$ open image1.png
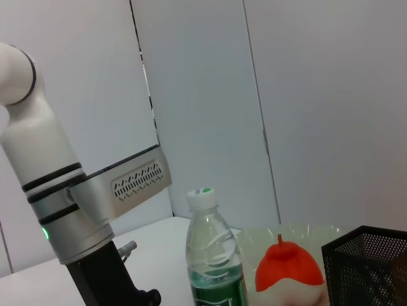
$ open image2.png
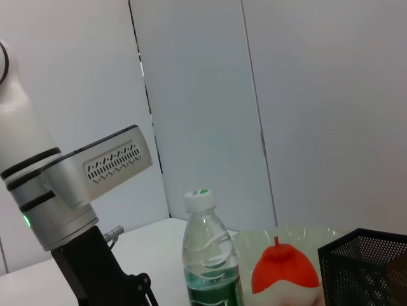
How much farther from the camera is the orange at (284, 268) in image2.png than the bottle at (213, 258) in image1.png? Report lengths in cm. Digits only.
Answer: 8.6
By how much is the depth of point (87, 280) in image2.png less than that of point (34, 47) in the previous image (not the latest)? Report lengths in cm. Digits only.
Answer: 46.4
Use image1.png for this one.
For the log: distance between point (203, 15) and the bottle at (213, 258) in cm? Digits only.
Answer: 52.7
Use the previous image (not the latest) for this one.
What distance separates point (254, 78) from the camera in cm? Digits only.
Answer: 69.1
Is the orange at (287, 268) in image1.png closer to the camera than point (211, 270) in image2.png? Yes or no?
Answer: No.
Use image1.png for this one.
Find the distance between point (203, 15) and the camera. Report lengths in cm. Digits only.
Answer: 76.3
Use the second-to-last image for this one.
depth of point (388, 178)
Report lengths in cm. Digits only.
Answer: 53.5
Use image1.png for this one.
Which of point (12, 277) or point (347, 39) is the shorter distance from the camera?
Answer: point (347, 39)
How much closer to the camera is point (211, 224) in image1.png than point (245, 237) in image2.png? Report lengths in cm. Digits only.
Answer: 22.4
